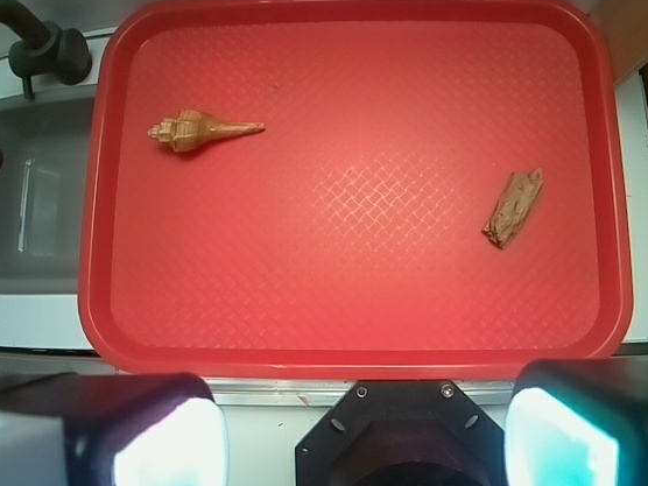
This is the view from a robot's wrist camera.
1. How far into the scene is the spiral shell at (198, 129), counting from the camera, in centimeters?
Approx. 29.0 cm
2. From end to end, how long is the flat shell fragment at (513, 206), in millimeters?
Approx. 64 mm
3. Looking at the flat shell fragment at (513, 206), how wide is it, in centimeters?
Approx. 2.3 cm
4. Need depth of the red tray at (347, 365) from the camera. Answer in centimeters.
Approx. 27.6 cm
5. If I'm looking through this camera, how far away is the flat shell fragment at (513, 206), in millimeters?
Approx. 287 mm
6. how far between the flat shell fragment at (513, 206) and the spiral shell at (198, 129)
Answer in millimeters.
Approx. 247 mm
